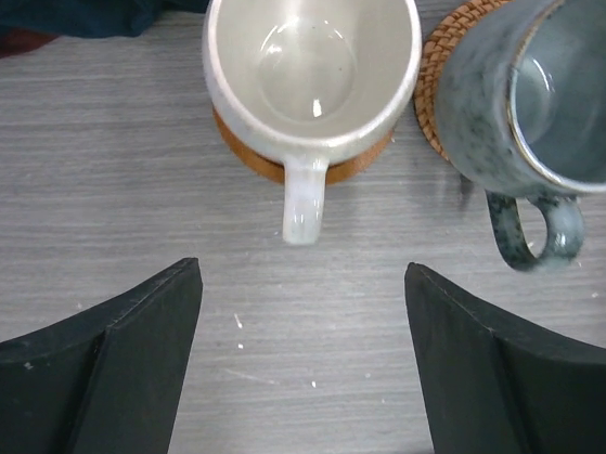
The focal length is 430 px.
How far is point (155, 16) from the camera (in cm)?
22.0
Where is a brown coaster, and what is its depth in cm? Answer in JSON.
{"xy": [463, 18], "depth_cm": 24.0}
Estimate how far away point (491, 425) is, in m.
0.08
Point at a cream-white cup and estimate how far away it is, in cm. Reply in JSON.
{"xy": [311, 50], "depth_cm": 23.2}
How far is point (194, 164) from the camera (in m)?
0.25
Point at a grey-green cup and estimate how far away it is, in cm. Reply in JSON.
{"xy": [544, 96], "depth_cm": 23.1}
